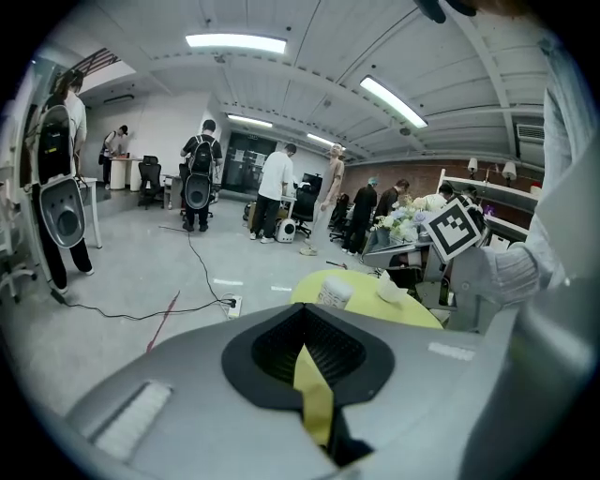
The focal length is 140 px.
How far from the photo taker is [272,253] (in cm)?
192.8

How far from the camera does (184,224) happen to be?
1825mm

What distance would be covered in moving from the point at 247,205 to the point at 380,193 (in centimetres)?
359.3

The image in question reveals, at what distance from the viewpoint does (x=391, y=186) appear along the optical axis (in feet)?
11.055

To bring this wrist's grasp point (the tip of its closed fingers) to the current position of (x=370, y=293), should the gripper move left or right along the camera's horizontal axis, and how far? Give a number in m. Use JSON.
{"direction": "right", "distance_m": 0.220}

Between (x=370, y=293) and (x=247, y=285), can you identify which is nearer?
(x=370, y=293)

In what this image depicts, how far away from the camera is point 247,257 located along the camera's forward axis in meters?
1.665

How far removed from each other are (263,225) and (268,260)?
2.343 feet

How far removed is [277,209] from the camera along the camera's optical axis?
81.70 inches

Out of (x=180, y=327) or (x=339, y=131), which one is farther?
(x=339, y=131)

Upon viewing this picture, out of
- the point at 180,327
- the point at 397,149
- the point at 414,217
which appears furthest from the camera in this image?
the point at 397,149

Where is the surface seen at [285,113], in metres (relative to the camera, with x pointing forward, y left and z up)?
(3.034, 0.431, 3.316)

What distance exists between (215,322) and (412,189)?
4163 millimetres

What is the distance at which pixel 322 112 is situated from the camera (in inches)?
102.74

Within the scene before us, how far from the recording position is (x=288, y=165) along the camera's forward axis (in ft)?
5.987

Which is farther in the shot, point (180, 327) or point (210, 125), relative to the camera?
point (210, 125)

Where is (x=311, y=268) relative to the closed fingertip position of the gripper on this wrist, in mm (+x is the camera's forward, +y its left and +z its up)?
(1722, -123, -339)

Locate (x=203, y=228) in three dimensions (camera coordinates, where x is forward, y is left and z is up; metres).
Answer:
(1.937, 1.509, 0.162)

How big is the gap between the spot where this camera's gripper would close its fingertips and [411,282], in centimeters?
23.0

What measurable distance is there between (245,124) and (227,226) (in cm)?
362.6

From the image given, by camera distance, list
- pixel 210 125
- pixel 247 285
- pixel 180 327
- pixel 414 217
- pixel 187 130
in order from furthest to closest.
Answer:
pixel 187 130 > pixel 210 125 > pixel 247 285 > pixel 180 327 > pixel 414 217

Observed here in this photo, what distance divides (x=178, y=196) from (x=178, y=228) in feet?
4.179

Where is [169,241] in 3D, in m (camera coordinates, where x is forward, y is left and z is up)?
(1.395, 1.656, -0.033)

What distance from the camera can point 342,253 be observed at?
2.641 meters

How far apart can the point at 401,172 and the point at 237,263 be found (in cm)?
421.8

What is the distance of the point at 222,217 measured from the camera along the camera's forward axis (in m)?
2.741

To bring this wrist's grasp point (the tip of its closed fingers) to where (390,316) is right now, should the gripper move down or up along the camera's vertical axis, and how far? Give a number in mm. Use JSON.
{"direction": "down", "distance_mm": 168}
